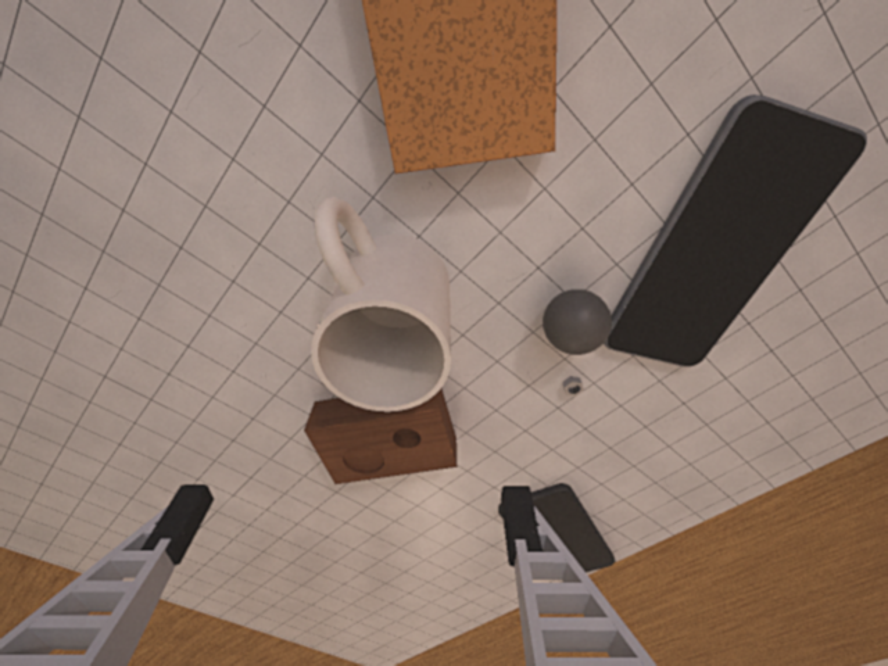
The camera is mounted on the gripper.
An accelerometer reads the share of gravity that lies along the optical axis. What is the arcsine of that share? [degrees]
56 degrees.
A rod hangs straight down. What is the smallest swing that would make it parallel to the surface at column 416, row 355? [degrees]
0 degrees.
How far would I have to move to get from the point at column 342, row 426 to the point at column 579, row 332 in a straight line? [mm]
169 millimeters.
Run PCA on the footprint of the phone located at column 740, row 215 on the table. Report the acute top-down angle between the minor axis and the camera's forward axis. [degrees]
75 degrees.
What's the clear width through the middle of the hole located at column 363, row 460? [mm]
31 millimeters.
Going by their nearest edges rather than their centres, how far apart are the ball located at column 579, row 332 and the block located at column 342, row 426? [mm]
84 millimeters.
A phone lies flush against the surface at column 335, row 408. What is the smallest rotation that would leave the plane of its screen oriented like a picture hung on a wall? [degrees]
0 degrees.
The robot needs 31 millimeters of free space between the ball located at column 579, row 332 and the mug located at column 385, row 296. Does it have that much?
Yes.
